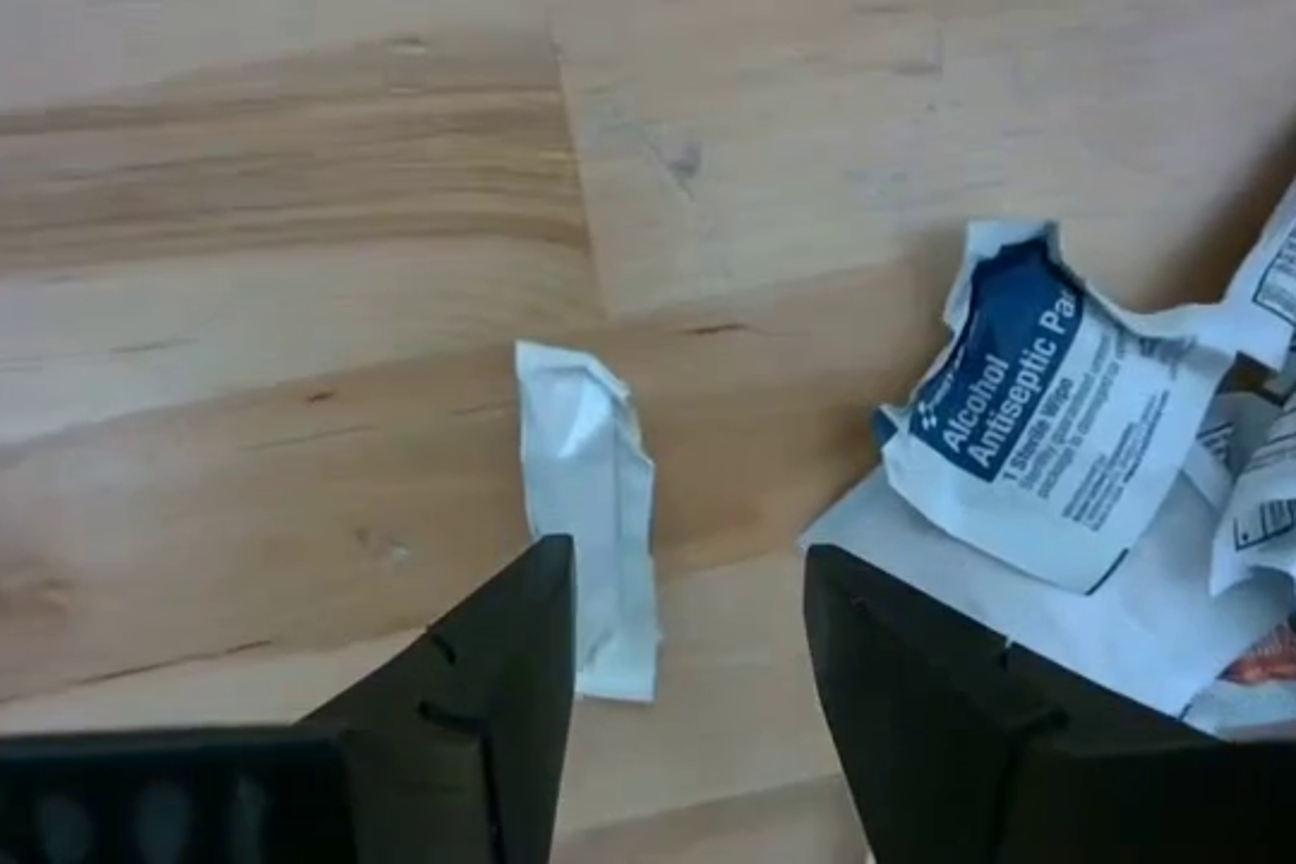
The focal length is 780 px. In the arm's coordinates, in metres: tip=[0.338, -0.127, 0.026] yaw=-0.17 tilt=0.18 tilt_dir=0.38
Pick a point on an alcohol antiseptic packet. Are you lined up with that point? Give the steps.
Alcohol antiseptic packet: pixel (1047, 414)
Where the gripper would land: (672, 528)
Offset right in the picture ~ 0.054 m
Offset up in the picture ~ 0.020 m
Picture right, in the arm's axes = (cos(yaw), sin(yaw)) = (cos(-0.17), sin(-0.17)) = (0.986, -0.169)
Picture up, in the arm's axes = (-sin(yaw), cos(yaw)) = (0.169, 0.986)
Move = offset right * picture right + offset up * picture up = 0.054 * (0.986, -0.169) + 0.020 * (0.169, 0.986) = (0.057, 0.011) m
Target = tip + move = (0.338, -0.127) + (0.057, 0.011) = (0.395, -0.116) m
Length of the move = sqrt(0.057**2 + 0.011**2) = 0.058 m
Lined up (within 0.02 m)? 0.058 >= 0.02, so no
